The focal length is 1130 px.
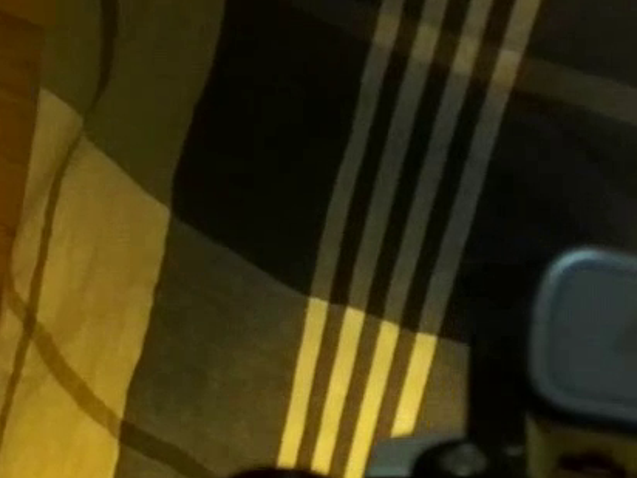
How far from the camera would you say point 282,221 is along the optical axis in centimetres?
32.5

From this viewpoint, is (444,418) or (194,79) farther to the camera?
(194,79)

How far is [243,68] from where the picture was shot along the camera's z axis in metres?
0.328

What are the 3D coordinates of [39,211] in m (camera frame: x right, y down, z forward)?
(-0.102, -0.010, 0.444)

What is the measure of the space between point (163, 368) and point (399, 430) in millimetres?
84

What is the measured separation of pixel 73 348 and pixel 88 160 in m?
0.065

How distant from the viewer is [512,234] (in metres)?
0.298

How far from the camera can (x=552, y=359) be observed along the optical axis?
136 mm

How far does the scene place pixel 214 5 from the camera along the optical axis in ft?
1.108

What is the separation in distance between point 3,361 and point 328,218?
0.199 meters

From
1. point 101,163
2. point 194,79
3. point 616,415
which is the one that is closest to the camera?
point 616,415

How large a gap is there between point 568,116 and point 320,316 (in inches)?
3.62

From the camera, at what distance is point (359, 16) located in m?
0.300

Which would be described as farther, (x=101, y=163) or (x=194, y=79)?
(x=101, y=163)

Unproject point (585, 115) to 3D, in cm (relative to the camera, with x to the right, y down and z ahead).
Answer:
(6.8, -3.2, 28.3)

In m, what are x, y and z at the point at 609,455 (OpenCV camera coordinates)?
(0.037, 0.027, 0.139)

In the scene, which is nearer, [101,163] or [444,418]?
[444,418]

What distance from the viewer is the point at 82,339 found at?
0.402m

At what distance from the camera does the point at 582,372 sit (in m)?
0.134

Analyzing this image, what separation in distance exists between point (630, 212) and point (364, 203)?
2.83 inches

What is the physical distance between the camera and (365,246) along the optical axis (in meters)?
0.314

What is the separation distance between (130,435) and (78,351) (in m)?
0.039

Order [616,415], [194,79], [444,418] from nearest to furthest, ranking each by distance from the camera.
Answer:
[616,415] → [444,418] → [194,79]
